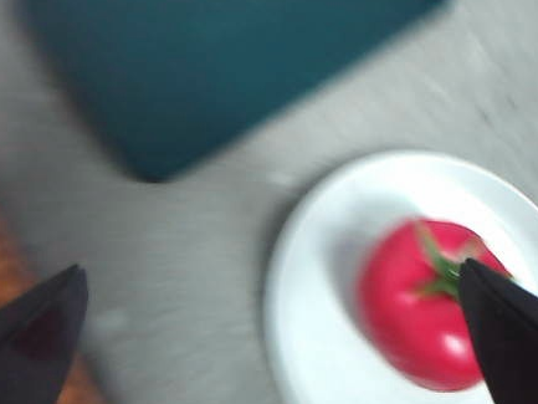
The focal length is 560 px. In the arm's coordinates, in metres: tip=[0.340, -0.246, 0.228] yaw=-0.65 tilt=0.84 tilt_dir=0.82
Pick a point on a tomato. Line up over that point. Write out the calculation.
Tomato: at (410, 312)
Going straight down, the gripper lands at: (238, 369)
Gap right in the picture: about 0.079 m
Gap up in the picture: about 0.020 m
Picture right, in the arm's axes = (cos(yaw), sin(yaw)) = (cos(-0.65), sin(-0.65)) = (0.796, -0.605)
Picture up, in the arm's axes = (-sin(yaw), cos(yaw)) = (0.605, 0.796)
Move = gap right * picture right + gap up * picture up = 0.079 * (0.796, -0.605) + 0.020 * (0.605, 0.796) = (0.075, -0.032) m
Goal = tip + move = (0.340, -0.246) + (0.075, -0.032) = (0.415, -0.278) m
Length of the move = sqrt(0.075^2 + (-0.032)^2) = 0.082 m
Lined up before the move (within 0.02 m)? 0.082 >= 0.02, so no
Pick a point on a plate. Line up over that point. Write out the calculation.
Plate: at (344, 393)
Going straight down, the gripper lands at: (238, 369)
Gap right in the picture: about 0.058 m
Gap up in the picture: about -0.011 m
Picture right, in the arm's axes = (cos(yaw), sin(yaw)) = (cos(-0.65), sin(-0.65)) = (0.796, -0.605)
Picture up, in the arm's axes = (-sin(yaw), cos(yaw)) = (0.605, 0.796)
Move = gap right * picture right + gap up * picture up = 0.058 * (0.796, -0.605) + (-0.011) * (0.605, 0.796) = (0.040, -0.044) m
Goal = tip + move = (0.340, -0.246) + (0.040, -0.044) = (0.380, -0.290) m
Length of the move = sqrt(0.040^2 + (-0.044)^2) = 0.059 m
Lined up before the move (within 0.02 m)? 0.059 >= 0.02, so no
